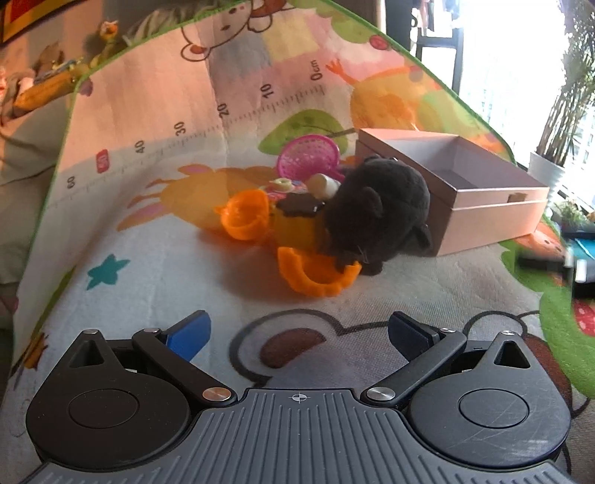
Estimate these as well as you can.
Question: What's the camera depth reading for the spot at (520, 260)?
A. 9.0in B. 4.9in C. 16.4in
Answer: A

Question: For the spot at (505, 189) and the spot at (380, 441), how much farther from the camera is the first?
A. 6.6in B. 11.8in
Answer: A

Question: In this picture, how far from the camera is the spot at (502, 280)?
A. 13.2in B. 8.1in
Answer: B

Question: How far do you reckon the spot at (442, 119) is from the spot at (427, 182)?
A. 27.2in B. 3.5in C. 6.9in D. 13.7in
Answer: D

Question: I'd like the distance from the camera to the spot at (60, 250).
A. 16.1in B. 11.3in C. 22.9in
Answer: A

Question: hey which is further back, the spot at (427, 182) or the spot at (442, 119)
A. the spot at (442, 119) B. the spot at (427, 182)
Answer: A

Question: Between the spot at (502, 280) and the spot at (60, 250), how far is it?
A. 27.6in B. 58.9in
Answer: A

